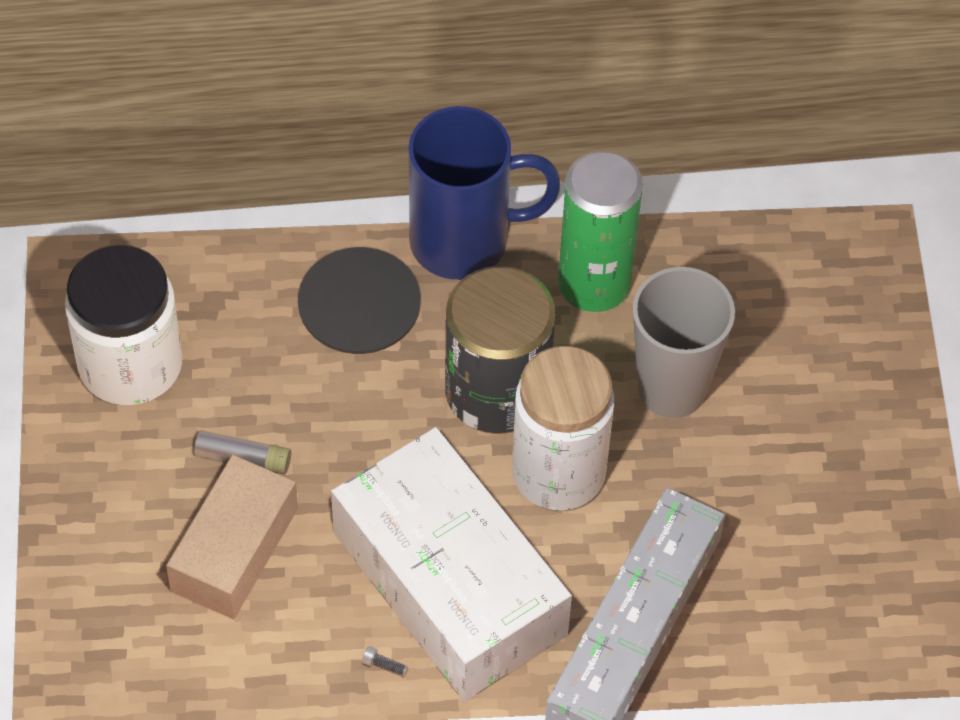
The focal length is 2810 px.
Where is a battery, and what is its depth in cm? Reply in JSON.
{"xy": [243, 450], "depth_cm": 194.4}
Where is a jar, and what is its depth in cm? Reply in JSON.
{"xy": [562, 428], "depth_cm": 184.5}
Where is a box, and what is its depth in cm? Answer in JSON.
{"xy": [232, 536], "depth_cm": 188.4}
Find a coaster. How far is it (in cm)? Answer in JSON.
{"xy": [359, 300], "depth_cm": 202.5}
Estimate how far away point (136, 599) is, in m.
1.904
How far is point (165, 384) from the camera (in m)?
1.974
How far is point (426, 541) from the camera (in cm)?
186.0
